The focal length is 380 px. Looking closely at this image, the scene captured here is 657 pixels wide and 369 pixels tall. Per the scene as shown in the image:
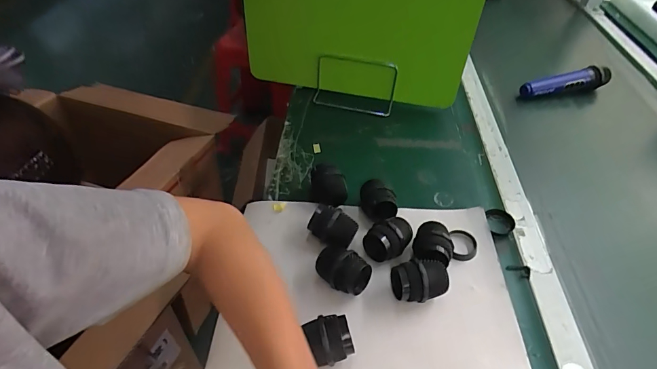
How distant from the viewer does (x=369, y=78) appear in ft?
2.336

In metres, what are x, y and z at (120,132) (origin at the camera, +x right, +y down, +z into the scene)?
(-0.612, -0.153, 1.127)

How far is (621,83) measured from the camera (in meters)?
0.809

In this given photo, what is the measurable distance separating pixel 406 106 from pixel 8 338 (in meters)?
0.652

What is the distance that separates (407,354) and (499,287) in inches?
5.91

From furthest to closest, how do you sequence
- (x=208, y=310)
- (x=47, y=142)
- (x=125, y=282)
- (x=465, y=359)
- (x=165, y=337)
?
(x=208, y=310) > (x=165, y=337) > (x=47, y=142) > (x=465, y=359) > (x=125, y=282)

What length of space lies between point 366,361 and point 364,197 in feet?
0.703

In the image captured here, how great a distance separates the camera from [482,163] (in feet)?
2.088

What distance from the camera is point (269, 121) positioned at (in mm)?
1373

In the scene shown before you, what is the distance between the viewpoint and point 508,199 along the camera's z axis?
0.581 meters

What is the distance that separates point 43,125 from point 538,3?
128.9 centimetres

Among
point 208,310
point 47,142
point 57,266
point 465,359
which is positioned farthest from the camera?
point 208,310

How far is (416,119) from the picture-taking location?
2.305 ft

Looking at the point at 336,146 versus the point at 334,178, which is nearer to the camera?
the point at 334,178

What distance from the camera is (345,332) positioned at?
1.273 ft

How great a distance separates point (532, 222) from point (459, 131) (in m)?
0.210

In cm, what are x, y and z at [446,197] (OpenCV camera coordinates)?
(17.7, 1.9, 57.6)

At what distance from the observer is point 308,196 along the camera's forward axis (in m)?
0.550

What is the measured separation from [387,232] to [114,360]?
0.410 metres

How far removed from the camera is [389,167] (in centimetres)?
61.3

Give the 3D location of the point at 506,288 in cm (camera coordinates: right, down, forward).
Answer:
(21.8, 12.8, 47.0)

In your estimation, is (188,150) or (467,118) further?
(188,150)

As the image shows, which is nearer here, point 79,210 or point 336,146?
point 79,210
